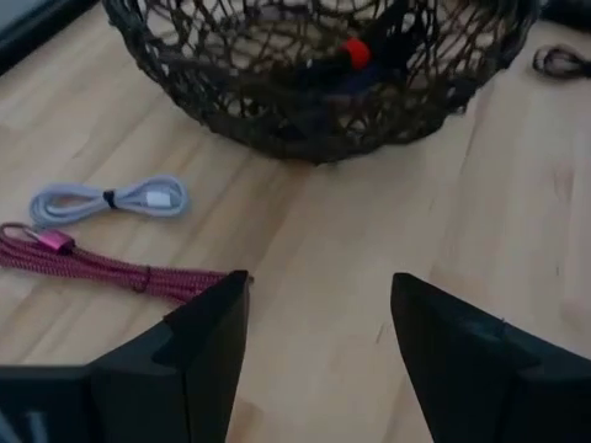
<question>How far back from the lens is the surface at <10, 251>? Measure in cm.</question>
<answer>25</answer>
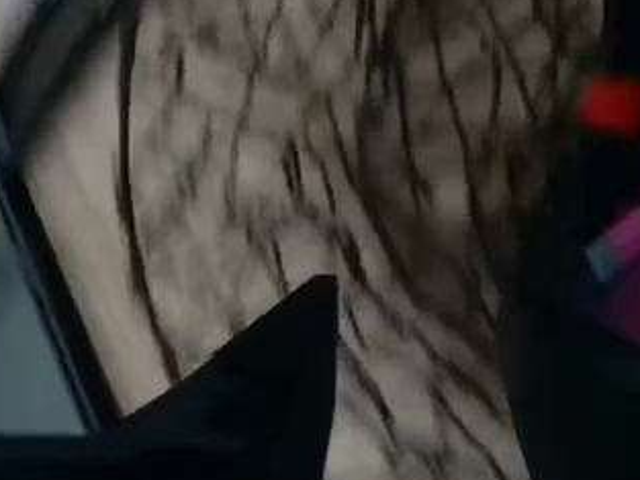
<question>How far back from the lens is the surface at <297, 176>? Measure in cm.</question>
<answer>36</answer>
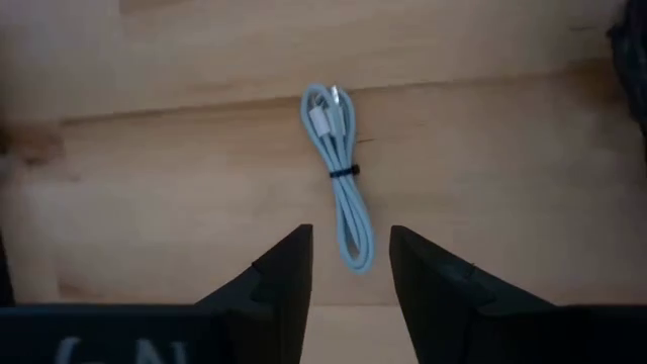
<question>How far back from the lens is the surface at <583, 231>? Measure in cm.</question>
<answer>19</answer>
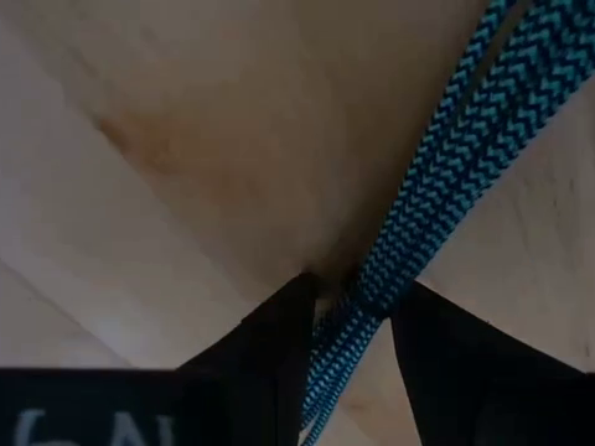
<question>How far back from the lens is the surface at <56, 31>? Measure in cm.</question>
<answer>7</answer>
